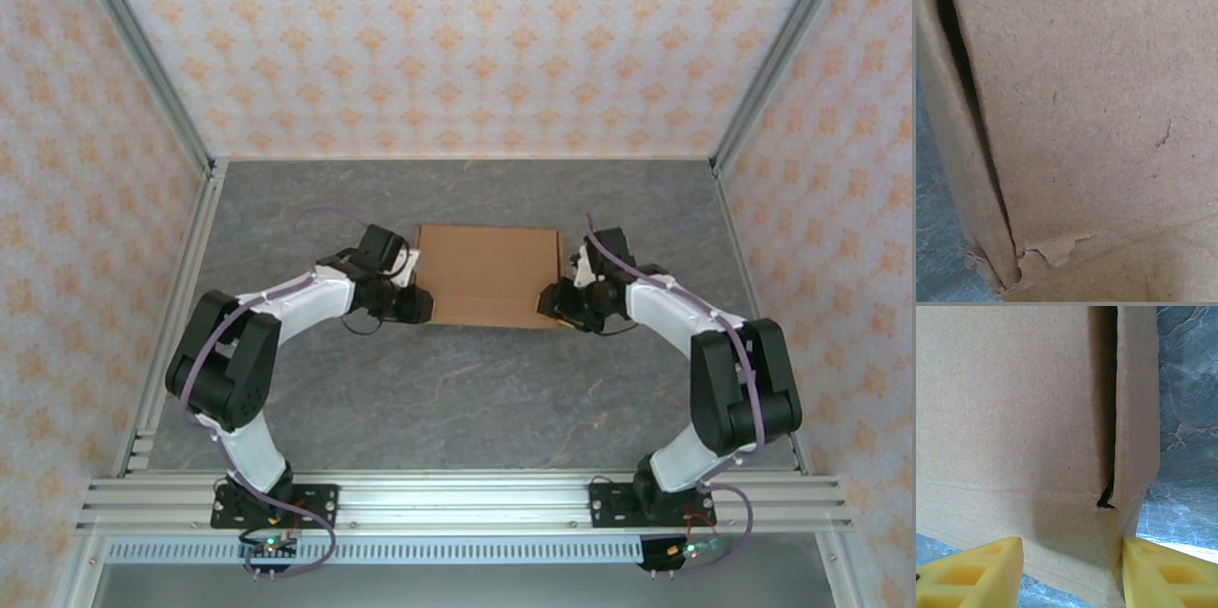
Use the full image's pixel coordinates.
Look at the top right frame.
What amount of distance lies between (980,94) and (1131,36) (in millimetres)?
29

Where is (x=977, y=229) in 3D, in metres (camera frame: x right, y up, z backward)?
(-0.016, -0.014, -0.078)

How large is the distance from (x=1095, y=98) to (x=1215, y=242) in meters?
0.04

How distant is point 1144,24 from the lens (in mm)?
77

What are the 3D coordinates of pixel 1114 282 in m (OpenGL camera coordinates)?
(0.009, -0.026, -0.080)

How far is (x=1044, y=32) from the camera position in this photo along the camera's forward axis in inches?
2.78

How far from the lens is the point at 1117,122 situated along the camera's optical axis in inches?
3.05

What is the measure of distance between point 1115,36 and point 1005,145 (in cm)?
2.7

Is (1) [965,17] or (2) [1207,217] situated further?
(2) [1207,217]

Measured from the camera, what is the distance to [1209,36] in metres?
0.08

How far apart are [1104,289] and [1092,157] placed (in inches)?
1.02

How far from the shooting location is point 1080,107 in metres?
0.07

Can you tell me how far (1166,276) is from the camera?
0.09 meters

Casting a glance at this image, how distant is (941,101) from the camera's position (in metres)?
0.07

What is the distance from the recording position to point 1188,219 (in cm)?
8.5

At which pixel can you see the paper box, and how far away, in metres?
(1188, 85), 0.082 metres
